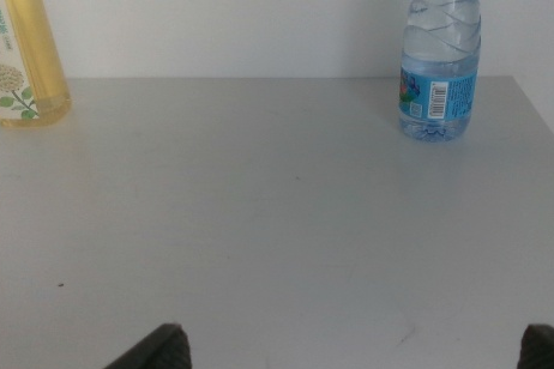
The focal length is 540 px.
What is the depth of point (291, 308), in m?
0.327
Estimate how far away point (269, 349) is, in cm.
30.1
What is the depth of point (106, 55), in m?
0.597
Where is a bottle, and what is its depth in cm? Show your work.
Pixel: (443, 37)
Endpoints: (402, 67), (476, 72)
Span in the image = √((476 − 402)² + (72 − 67)²) = 74 px
Physical span ≈ 6.1 cm
Distance = focal length × physical span ÷ span in the image = 540 × 6.1 ÷ 74 = 44.5 cm
